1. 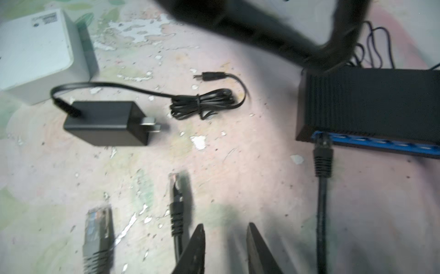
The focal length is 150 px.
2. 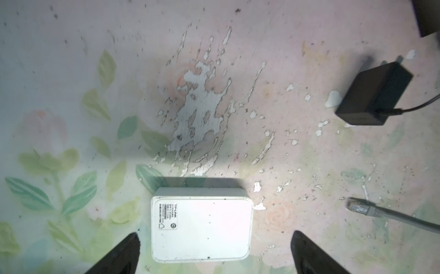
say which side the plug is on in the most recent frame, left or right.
Right.

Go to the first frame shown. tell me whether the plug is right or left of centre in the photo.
Left.

